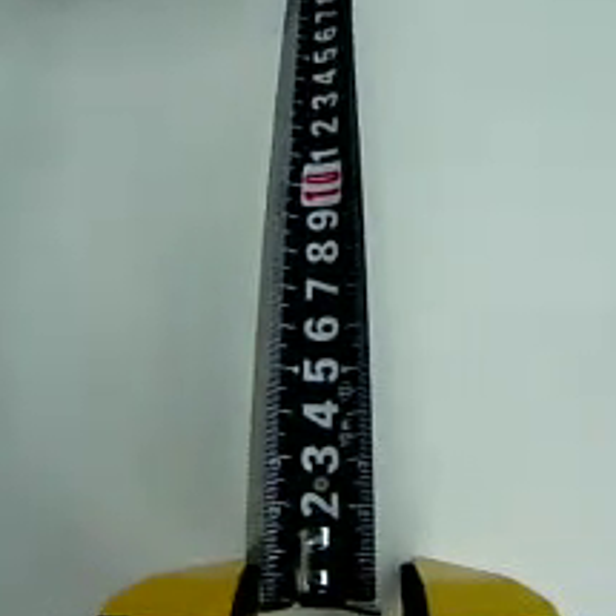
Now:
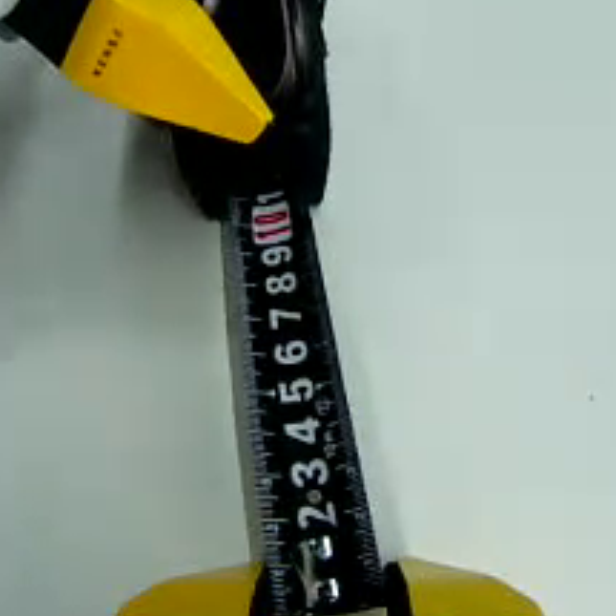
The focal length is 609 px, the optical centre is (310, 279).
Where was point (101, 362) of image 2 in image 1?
[186, 1]
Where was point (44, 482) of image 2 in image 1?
[126, 64]
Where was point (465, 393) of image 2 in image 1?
[444, 44]
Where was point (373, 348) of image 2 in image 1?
[383, 10]
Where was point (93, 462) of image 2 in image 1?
[167, 52]
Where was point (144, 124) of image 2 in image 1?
out of view
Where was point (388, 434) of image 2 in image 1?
[384, 54]
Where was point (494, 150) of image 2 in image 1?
out of view
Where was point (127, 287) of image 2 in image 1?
out of view
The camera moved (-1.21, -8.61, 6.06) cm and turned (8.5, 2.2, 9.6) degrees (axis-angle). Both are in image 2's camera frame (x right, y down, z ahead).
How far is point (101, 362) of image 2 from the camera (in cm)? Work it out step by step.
Same point in image 1: (186, 1)
Lens distortion: too large to triangulate
Depth ≈ 15.9 cm
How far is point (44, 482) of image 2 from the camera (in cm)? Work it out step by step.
Same point in image 1: (126, 64)
Lens distortion: too large to triangulate
Depth ≈ 14.1 cm
